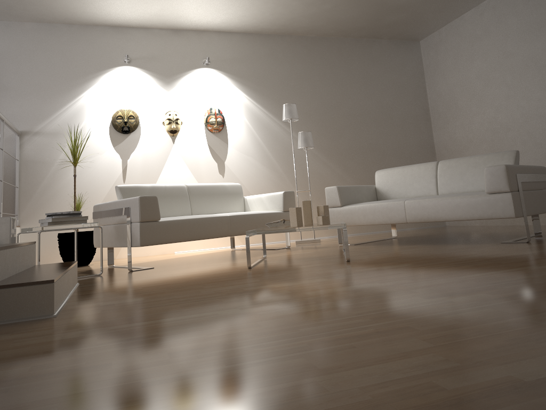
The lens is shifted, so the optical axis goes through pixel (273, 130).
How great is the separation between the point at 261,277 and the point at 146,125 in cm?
346

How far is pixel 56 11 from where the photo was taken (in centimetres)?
529

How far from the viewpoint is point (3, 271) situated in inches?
86.2

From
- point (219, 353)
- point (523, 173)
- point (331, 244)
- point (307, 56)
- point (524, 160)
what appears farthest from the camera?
point (307, 56)

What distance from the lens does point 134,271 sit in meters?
3.62

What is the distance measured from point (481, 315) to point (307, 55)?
5410 millimetres

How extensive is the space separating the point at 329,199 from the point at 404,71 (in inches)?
126

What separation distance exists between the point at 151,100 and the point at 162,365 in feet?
15.9

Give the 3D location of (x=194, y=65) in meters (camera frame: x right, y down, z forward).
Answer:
(-1.01, -0.84, 6.02)

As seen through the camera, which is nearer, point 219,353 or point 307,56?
point 219,353

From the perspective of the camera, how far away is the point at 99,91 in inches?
220

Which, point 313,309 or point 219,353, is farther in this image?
point 313,309

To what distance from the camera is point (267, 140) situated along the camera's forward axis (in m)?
6.13

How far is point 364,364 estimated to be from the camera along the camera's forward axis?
41.2 inches

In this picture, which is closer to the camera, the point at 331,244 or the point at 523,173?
the point at 523,173

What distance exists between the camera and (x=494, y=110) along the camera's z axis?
5.83m

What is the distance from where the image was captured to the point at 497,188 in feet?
11.3

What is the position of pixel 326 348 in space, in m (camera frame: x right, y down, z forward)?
(0.13, 0.56, 1.19)

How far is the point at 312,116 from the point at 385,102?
119 centimetres

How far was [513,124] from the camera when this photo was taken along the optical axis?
5.55 meters

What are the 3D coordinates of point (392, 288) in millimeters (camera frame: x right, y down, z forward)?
(507, 670, 1977)

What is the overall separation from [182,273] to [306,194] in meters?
3.12

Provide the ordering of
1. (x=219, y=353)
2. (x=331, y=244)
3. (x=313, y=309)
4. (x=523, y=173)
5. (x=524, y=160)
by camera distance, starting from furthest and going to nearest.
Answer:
(x=524, y=160) > (x=331, y=244) > (x=523, y=173) > (x=313, y=309) > (x=219, y=353)
